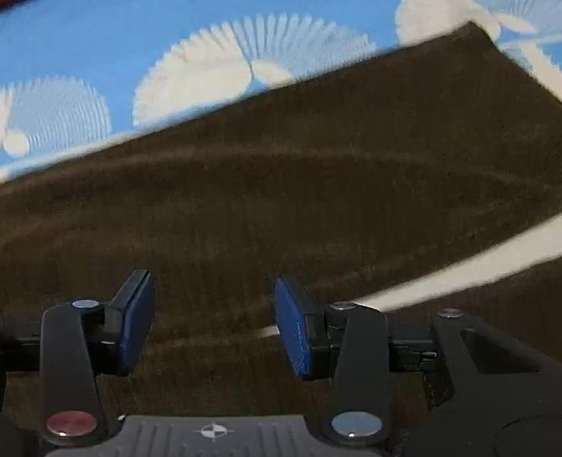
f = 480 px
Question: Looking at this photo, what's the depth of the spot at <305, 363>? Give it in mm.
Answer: 93 millimeters.

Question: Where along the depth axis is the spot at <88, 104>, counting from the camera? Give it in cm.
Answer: 49.7 centimeters.

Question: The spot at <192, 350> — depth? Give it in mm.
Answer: 308 millimeters.

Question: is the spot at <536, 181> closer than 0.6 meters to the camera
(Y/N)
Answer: Y.

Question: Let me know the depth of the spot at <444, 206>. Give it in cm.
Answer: 34.9 centimeters.

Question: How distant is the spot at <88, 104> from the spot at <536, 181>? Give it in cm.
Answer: 46.0 centimeters.

